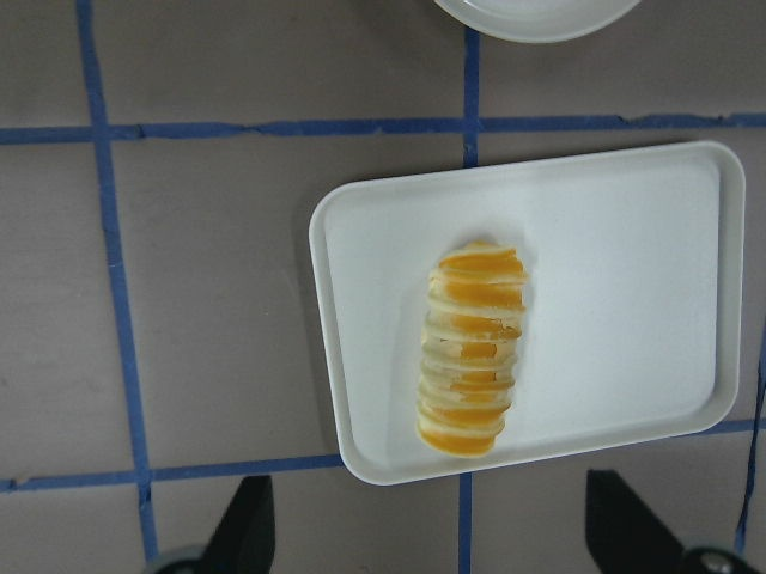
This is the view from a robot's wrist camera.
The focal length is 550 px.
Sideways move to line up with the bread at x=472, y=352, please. 1.7 in right.
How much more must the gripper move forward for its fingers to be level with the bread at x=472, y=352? 8.0 in.
